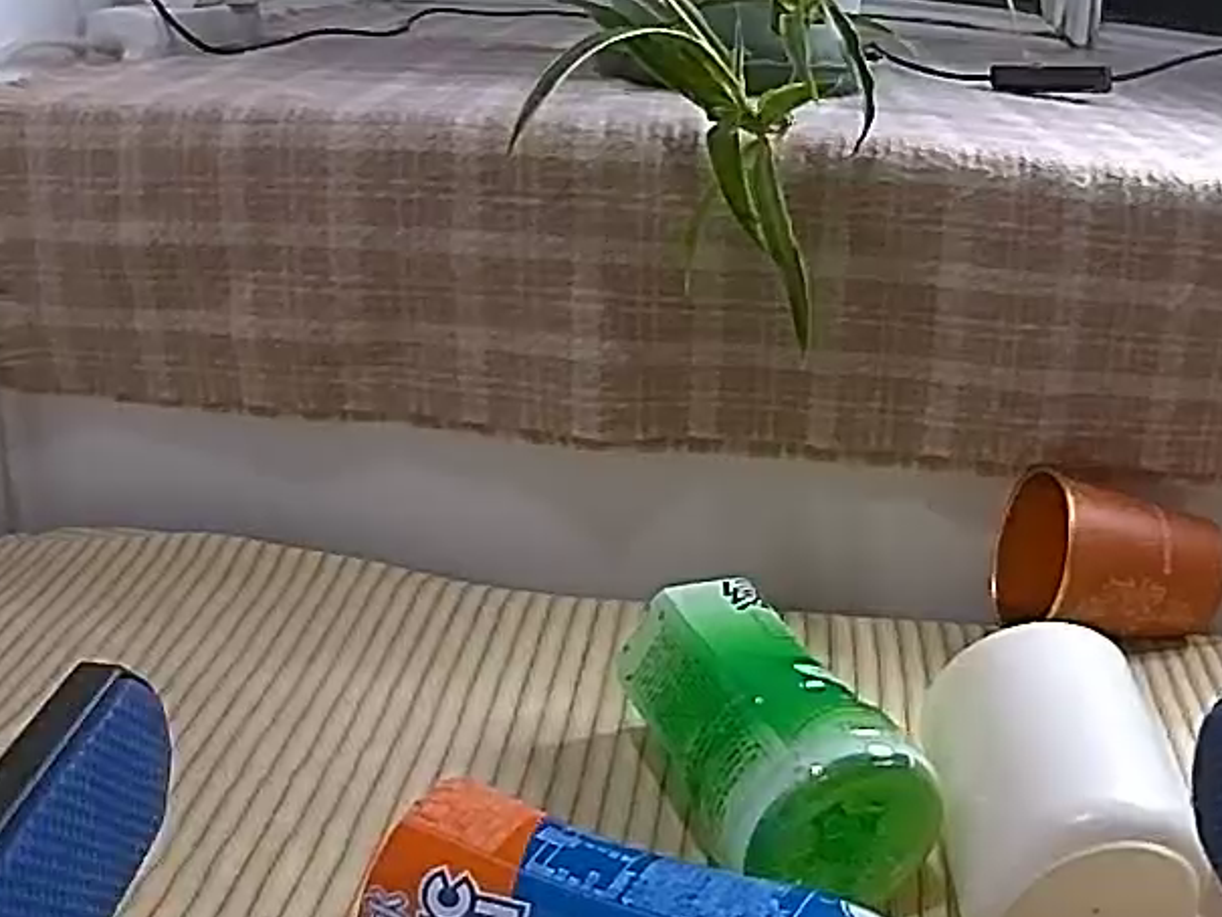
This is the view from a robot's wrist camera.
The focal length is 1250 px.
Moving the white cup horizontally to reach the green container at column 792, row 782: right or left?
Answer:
Left.
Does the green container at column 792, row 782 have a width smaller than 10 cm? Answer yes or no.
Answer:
Yes.
